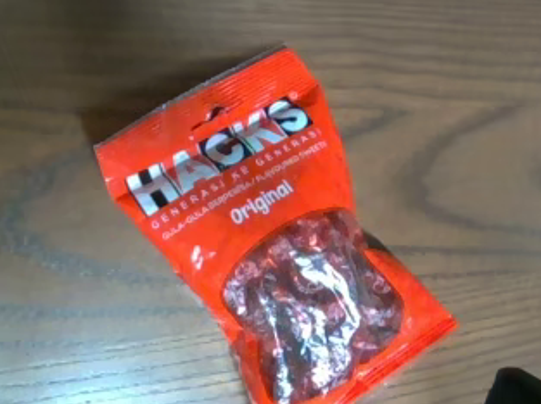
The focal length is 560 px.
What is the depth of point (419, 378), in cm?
29.7
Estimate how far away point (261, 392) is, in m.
0.244
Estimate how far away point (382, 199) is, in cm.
29.5
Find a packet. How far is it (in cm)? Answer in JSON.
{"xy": [223, 170], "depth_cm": 24.4}
